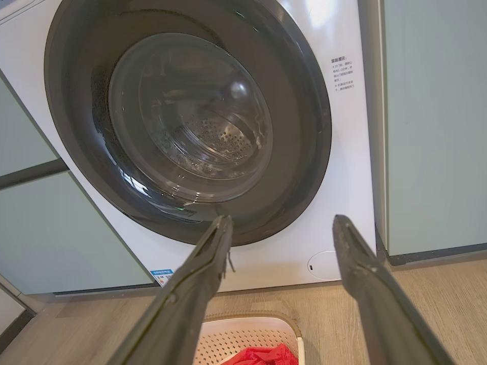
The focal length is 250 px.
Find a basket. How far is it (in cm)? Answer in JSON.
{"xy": [230, 335], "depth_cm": 51.6}
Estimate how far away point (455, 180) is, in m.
0.482
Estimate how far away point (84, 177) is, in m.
0.534
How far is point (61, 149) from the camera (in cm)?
50.0
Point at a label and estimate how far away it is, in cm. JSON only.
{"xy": [340, 64], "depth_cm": 38.3}
